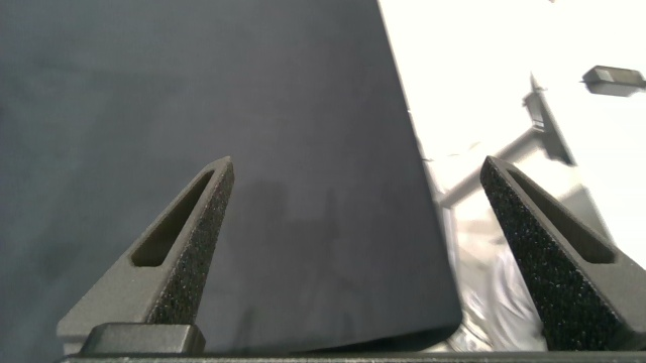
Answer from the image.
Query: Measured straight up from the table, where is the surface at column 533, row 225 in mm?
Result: 296
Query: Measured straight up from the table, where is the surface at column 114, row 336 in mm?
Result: 297
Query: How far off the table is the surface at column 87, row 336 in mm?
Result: 293
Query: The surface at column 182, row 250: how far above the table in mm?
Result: 283
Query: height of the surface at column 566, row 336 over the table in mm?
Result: 296
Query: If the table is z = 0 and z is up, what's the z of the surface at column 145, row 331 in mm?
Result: 298
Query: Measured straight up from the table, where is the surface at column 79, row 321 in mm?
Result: 291
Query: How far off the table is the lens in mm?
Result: 370
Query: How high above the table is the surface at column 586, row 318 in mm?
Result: 305
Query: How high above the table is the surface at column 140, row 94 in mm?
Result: 0
